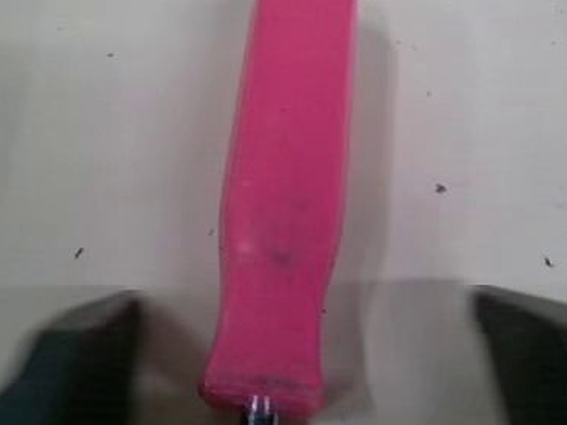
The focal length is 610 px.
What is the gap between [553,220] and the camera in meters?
0.11

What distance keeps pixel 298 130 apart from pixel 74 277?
0.151 ft

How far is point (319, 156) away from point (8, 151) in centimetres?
6.1

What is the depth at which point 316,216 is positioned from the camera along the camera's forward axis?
0.10 meters

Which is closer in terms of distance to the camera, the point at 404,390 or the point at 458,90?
the point at 404,390

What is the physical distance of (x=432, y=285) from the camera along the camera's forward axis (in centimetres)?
10.5

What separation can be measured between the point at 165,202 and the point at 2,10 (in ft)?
0.20

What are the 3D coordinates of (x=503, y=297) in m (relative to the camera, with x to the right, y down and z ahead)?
(0.035, 0.014, 0.096)

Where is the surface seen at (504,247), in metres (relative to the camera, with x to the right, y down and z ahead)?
(0.040, 0.006, 0.109)

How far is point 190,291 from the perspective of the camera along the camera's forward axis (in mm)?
103

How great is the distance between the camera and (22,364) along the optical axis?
0.07m

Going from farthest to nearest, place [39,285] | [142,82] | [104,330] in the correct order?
[142,82]
[39,285]
[104,330]

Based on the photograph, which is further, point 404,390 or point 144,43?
point 144,43

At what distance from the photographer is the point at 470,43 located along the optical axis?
0.430 feet

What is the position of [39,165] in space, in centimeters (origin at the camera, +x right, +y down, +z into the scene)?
(-4.6, -0.9, 11.3)

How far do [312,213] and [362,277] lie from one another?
0.71 inches

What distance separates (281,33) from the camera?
0.360 feet

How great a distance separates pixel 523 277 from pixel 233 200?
53 millimetres

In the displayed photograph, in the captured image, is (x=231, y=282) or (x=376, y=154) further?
(x=376, y=154)

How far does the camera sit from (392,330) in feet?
0.33

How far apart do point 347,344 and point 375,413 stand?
12mm

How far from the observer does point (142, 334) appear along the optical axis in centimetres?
9.9

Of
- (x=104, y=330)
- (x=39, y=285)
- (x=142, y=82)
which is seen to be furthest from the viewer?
(x=142, y=82)
